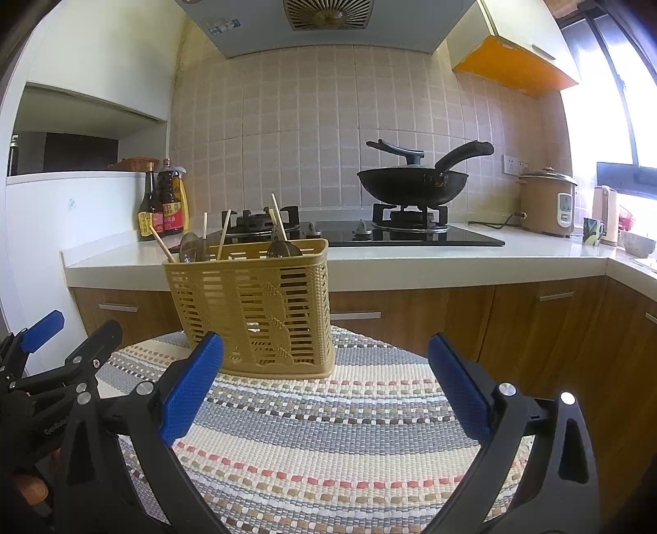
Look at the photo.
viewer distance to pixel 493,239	46.5 cm
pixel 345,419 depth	20.9 cm
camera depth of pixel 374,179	59.1 cm
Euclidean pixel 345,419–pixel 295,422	4.8 cm
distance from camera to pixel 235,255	30.1 cm
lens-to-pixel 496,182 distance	86.9 cm
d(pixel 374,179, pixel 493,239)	31.8 cm
